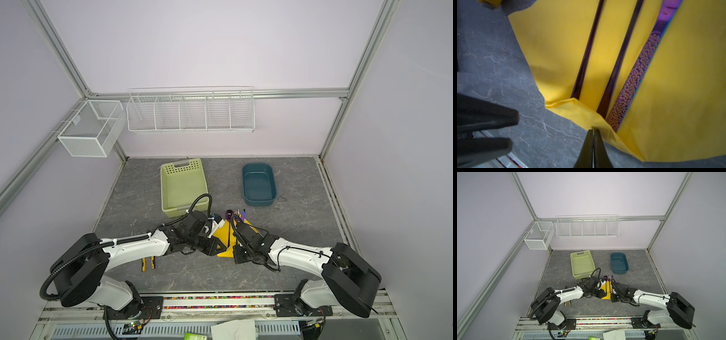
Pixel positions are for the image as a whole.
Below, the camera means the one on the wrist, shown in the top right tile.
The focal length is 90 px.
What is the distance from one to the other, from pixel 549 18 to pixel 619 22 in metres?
0.082

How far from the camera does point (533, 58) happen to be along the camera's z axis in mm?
124

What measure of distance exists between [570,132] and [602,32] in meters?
0.119

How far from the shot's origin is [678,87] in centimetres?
7.8

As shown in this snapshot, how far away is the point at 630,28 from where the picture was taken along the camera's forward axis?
8.5 cm

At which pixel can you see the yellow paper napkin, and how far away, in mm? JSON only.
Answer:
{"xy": [675, 101], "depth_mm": 79}

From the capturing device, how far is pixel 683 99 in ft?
0.254

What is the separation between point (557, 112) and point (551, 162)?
8.2 centimetres

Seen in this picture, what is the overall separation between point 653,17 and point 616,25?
3.0cm

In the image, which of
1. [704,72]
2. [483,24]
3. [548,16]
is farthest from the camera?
[483,24]

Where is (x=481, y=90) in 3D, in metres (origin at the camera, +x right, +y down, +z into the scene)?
(-0.222, 0.018, 0.188)

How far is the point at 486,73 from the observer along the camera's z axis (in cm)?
17.5

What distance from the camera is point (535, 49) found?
122mm

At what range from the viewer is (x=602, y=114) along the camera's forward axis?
0.102 m

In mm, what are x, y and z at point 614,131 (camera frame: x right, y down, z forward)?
(22, 49, 97)

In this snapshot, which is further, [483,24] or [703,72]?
[483,24]

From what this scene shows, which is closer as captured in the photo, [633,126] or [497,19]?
[633,126]

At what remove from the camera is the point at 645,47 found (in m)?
0.082
